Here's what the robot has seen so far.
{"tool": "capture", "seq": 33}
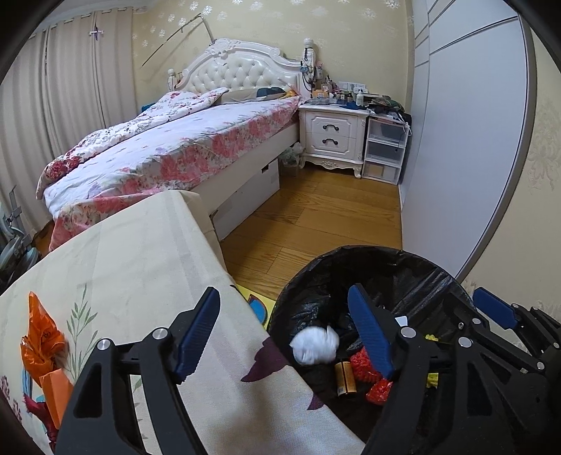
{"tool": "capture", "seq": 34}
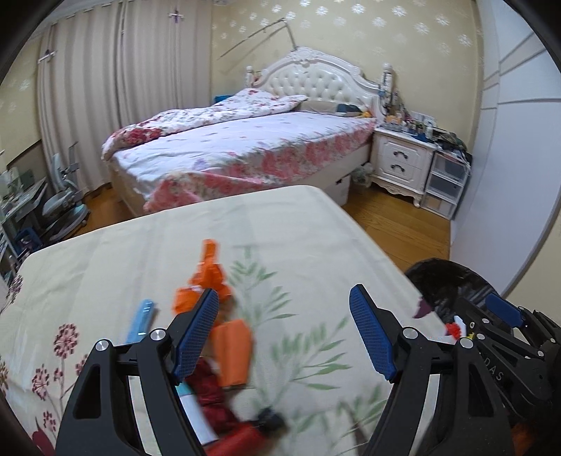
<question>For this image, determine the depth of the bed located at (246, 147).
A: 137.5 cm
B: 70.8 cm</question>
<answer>B: 70.8 cm</answer>
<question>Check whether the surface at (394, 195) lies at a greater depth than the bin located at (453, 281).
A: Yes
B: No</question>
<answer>A: Yes</answer>
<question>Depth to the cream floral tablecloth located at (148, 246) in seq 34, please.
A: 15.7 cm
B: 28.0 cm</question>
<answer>B: 28.0 cm</answer>
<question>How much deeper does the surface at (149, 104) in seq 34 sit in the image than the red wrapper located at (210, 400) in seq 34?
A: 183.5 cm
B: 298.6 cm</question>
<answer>A: 183.5 cm</answer>
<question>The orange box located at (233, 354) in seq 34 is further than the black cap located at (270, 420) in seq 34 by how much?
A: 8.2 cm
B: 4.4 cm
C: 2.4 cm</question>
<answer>B: 4.4 cm</answer>
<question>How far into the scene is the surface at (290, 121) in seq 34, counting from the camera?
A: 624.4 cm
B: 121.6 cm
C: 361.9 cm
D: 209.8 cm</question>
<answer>B: 121.6 cm</answer>
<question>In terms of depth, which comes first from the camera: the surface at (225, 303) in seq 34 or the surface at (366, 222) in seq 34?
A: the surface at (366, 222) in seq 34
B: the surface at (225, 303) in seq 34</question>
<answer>B: the surface at (225, 303) in seq 34</answer>
